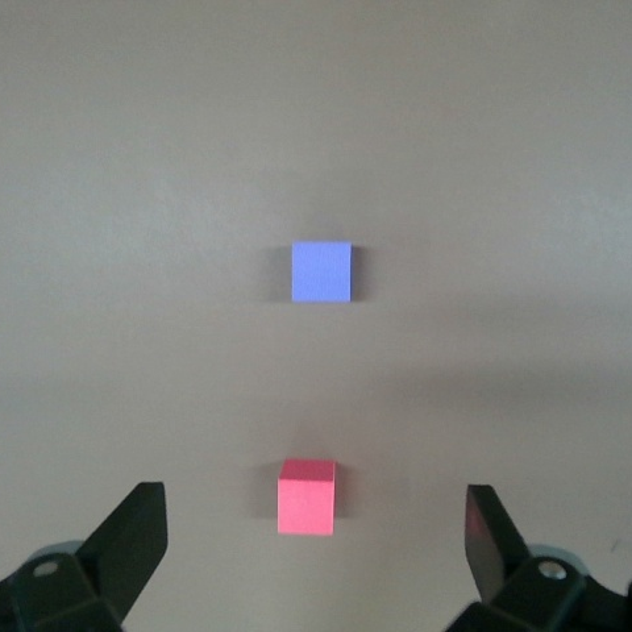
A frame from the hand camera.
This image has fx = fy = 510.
**How far in the gripper's pointing direction does the pinkish-red cube located at (306, 497) lie beyond the fingertips in mm?**
about 380 mm

**How far to go forward till I'm level with the purple-blue cube located at (323, 273) in mm?**
about 370 mm

**What's the tool-frame vertical offset between the gripper's line and the purple-blue cube located at (323, 273) in mm?**
80 mm up

